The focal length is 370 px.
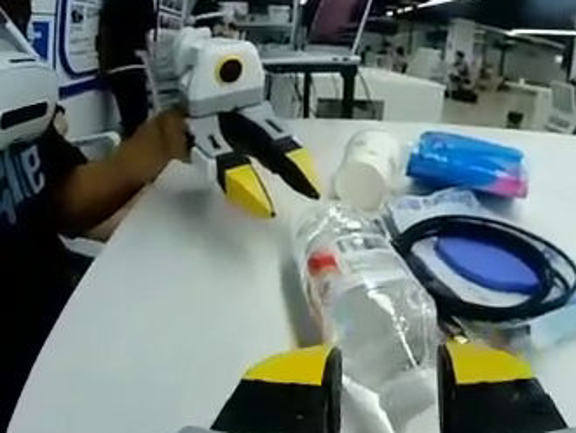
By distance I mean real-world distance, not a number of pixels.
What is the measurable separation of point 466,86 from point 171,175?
5282mm

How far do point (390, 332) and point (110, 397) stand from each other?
0.496 feet

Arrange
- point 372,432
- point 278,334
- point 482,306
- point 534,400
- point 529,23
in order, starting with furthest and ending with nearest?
point 529,23 > point 278,334 > point 482,306 > point 372,432 > point 534,400

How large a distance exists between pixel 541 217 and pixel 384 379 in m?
0.32

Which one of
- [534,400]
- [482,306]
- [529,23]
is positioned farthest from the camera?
[529,23]

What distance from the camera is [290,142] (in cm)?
32.8

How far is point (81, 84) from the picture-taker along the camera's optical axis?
2.05 metres

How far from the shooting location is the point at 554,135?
2.614 feet

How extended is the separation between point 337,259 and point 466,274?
0.367 ft

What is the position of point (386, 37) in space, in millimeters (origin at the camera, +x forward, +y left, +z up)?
(4936, -1372, 2665)

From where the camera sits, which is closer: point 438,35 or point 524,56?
point 524,56

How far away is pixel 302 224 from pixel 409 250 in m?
0.08

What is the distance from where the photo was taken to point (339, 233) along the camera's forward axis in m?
0.22

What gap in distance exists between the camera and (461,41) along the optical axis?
450.3 cm

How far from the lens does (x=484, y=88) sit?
4.54 metres

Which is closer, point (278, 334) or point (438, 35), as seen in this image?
point (278, 334)

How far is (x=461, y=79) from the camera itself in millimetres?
4668

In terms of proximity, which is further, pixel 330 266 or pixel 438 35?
pixel 438 35

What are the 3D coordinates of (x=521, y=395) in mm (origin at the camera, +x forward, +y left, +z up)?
(70, -53, -46)

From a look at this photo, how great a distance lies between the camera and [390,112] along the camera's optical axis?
2015 mm

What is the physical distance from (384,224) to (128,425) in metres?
0.28

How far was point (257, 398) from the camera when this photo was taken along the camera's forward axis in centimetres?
8.0

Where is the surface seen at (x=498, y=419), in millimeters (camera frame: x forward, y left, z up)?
(65, -43, -48)
